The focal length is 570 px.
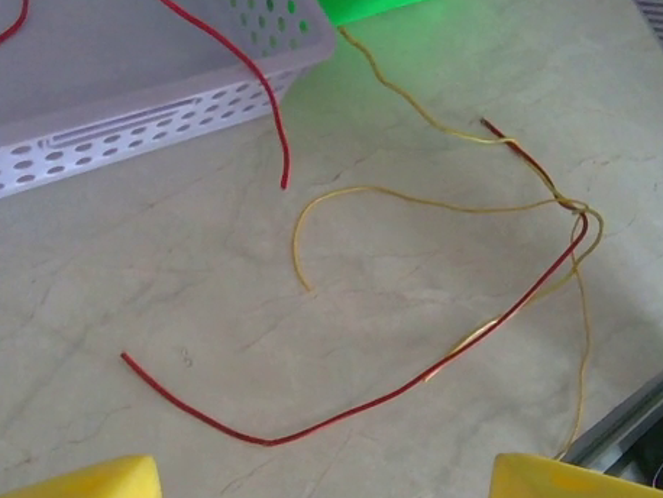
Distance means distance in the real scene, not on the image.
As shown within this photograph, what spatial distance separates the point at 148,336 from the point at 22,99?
152 mm

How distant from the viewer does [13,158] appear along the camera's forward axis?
0.257 m

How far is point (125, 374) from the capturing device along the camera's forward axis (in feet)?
0.960

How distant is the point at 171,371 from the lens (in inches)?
11.91

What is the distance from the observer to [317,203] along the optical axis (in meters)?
0.375

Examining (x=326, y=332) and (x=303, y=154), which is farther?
(x=303, y=154)

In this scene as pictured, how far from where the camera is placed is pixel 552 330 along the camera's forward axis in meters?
0.420

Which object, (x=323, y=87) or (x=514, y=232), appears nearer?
(x=323, y=87)

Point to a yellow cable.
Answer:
[446, 207]

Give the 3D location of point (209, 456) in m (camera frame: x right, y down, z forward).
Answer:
(-0.065, 0.110, 0.295)

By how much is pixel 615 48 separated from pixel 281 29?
1.307ft

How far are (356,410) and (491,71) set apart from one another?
0.314 meters

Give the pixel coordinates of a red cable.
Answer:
[345,414]

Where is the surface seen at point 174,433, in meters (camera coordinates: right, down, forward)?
(-0.082, 0.097, 0.293)

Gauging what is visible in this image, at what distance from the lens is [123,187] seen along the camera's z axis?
0.326m

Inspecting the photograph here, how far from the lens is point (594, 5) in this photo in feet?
1.931

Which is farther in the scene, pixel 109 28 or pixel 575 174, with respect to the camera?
pixel 575 174

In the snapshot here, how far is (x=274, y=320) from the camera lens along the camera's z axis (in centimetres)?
33.6

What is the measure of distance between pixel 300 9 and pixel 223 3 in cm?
8.5
